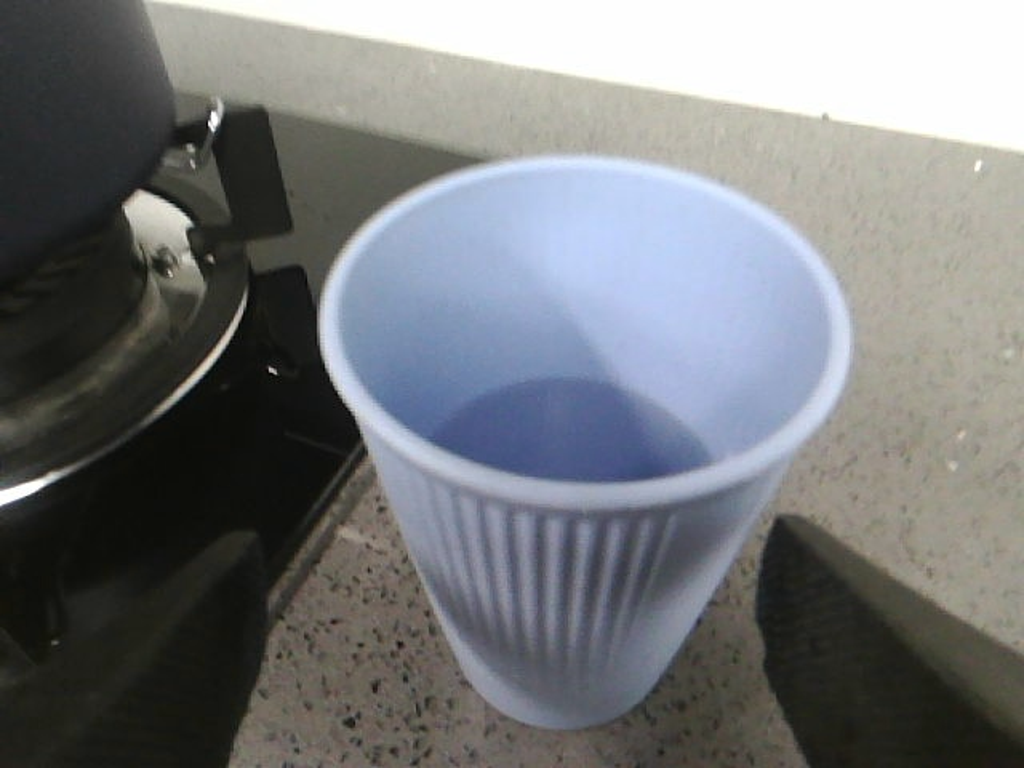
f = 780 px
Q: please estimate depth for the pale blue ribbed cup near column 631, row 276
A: about 158mm
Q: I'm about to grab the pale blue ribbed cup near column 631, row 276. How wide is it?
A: about 79mm
